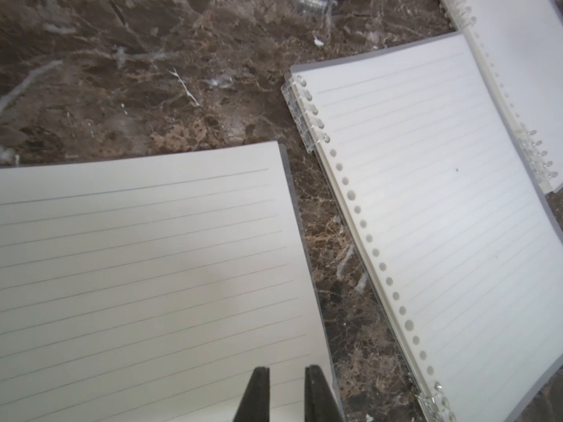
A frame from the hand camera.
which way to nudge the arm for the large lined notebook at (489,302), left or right right
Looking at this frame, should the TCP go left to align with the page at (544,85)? no
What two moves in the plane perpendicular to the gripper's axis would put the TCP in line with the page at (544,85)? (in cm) right by 25.3cm, up by 9.4cm
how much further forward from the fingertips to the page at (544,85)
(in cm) 22.6cm
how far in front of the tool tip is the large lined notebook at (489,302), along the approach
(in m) 0.086m
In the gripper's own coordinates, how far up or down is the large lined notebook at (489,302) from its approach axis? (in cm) down by 4.0cm
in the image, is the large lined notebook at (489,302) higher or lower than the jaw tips higher
